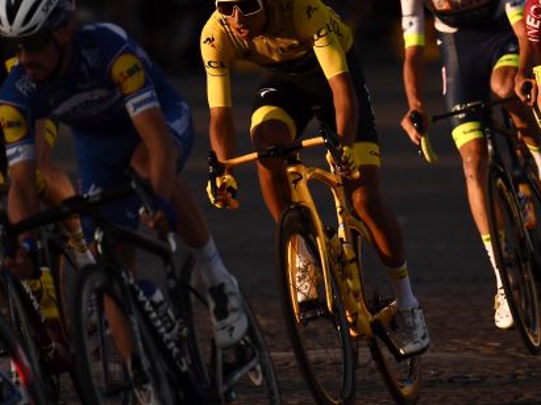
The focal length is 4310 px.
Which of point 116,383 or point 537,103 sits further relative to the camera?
point 537,103

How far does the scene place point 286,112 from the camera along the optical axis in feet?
59.1

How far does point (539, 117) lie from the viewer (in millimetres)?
22528

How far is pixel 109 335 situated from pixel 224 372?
116cm

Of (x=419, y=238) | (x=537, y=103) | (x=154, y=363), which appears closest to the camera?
(x=154, y=363)

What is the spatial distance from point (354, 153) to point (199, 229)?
2208 millimetres

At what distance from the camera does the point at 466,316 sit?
70.3ft

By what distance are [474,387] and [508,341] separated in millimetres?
2190

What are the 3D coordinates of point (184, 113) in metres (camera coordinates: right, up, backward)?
(-0.32, 0.33, -16.12)

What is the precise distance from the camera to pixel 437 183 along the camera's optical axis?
109 ft

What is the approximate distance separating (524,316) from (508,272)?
0.38 meters

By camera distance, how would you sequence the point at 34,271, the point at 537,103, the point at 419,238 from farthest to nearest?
1. the point at 419,238
2. the point at 537,103
3. the point at 34,271

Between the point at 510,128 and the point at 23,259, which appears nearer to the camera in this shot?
the point at 23,259

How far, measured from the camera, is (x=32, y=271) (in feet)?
54.7

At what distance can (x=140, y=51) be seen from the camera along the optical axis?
15.4 metres

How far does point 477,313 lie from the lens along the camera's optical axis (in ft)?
70.8

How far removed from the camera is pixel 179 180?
15515 mm

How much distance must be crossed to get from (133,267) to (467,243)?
11665 mm

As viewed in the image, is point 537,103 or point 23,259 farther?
point 537,103

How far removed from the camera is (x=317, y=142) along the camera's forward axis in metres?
16.6

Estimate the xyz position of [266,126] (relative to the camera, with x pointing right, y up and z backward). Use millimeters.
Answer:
(-16, 313, -17826)

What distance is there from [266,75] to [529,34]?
5.72 feet

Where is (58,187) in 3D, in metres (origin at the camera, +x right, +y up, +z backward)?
(-0.91, 0.06, -18.41)
